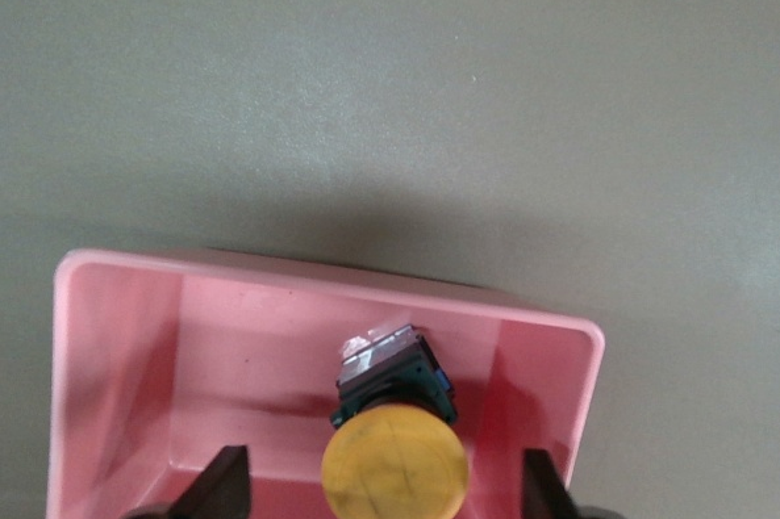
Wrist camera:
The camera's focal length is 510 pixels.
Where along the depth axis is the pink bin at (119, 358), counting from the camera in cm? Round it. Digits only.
15
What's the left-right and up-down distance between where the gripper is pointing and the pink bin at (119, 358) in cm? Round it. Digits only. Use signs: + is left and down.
(+8, -4)
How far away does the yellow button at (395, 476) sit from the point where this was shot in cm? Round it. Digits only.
13
